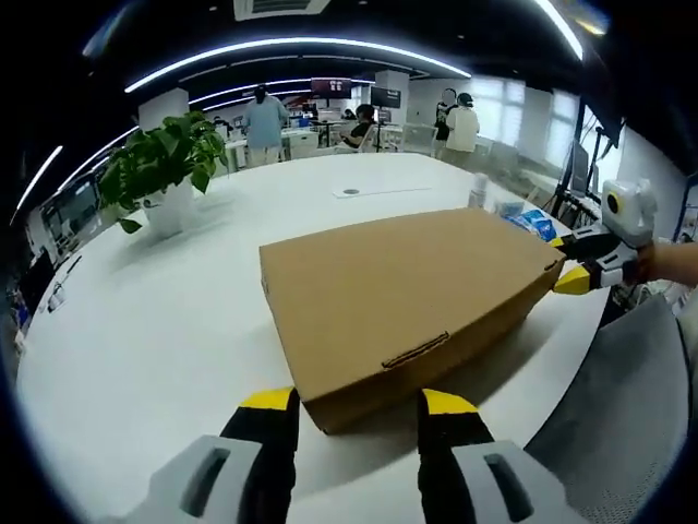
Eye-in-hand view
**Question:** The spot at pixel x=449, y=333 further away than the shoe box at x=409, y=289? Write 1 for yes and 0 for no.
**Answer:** 0

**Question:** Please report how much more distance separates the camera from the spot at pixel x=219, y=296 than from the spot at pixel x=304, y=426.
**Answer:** 0.111 m

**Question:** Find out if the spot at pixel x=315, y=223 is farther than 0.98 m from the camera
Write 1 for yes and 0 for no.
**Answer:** 0

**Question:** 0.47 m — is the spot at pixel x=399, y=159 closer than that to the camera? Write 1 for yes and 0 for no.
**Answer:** 0

